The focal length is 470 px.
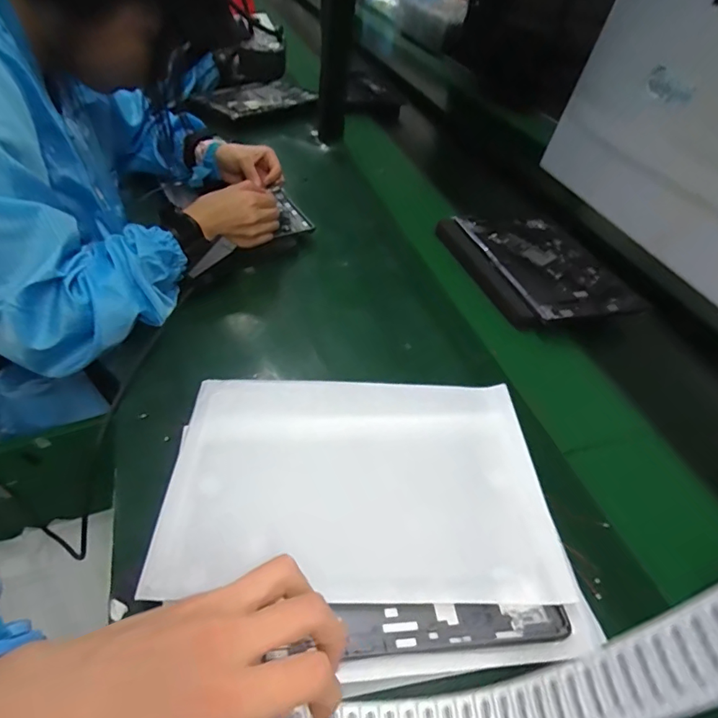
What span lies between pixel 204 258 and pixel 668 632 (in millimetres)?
527

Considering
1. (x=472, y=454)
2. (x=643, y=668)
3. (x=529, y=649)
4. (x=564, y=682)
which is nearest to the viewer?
(x=643, y=668)

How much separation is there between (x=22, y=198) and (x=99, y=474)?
37.2 cm

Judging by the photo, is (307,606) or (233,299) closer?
(307,606)

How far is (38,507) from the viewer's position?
24.37 inches

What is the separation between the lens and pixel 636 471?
494 mm

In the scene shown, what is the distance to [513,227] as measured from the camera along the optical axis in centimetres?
73.4

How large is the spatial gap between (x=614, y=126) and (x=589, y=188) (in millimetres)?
80

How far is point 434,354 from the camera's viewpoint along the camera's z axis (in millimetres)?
541

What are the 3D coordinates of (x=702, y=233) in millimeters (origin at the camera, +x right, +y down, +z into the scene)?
(384, -140, 527)

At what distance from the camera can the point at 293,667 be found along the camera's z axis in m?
0.221

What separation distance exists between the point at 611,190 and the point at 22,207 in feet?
2.205

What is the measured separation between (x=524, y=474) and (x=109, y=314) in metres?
0.410

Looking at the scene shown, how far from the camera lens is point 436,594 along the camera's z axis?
0.321m

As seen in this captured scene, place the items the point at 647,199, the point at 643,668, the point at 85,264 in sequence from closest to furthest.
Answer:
1. the point at 643,668
2. the point at 85,264
3. the point at 647,199

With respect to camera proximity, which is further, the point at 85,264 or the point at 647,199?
the point at 647,199

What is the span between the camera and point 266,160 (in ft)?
2.189

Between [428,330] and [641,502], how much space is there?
0.284m

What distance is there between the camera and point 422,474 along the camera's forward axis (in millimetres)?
385

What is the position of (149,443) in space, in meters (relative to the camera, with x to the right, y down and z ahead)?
(-0.184, 0.074, 0.414)

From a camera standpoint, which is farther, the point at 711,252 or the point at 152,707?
the point at 711,252

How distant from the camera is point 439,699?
0.296 metres

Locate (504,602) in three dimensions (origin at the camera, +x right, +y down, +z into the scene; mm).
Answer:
(99, 166, 320)
